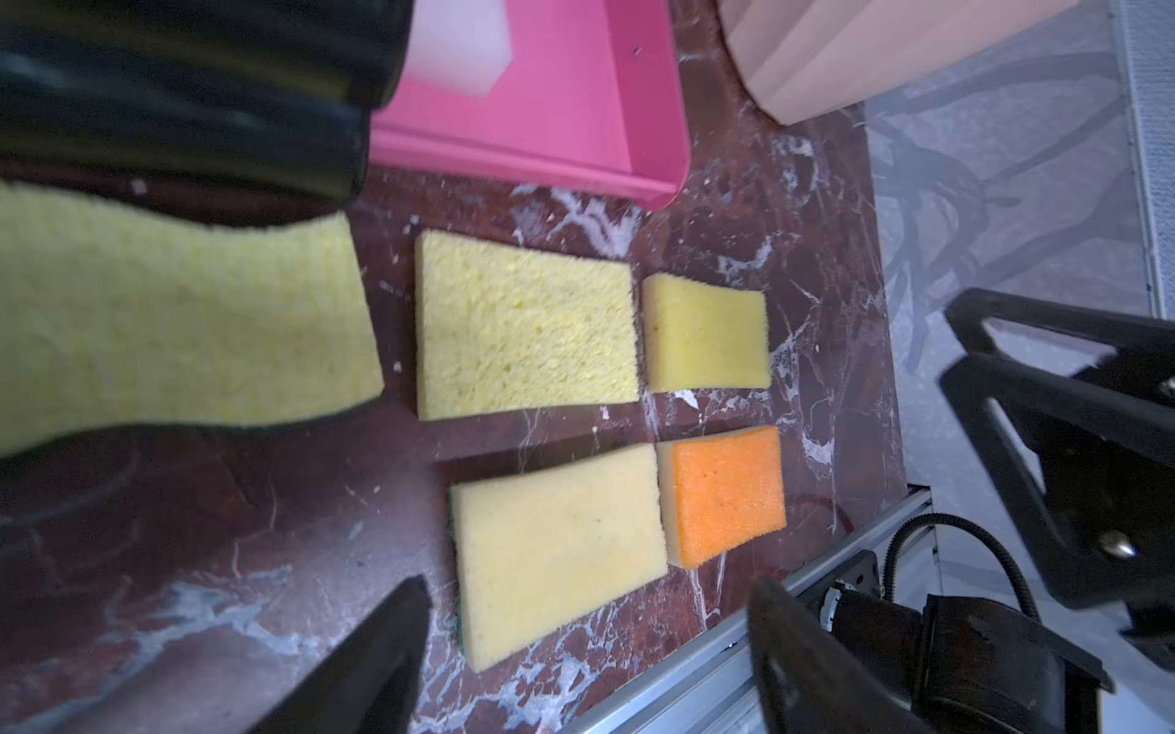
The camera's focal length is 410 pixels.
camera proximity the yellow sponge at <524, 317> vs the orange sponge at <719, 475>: the yellow sponge
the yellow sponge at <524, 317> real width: 7.4 cm
